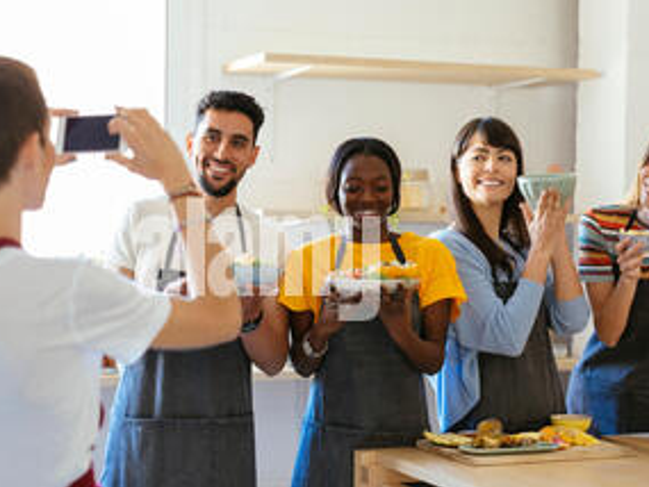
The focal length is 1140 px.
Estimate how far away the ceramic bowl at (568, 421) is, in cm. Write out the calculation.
Edge pixels: (551, 417), (591, 424)
True span ≈ 9.3 cm
Span in the image = sqrt((591 - 551)^2 + (424 - 417)^2) = 41 px
Depth = focal length * true span / span in the image = 1140 * 9.3 / 41 = 258.6 cm
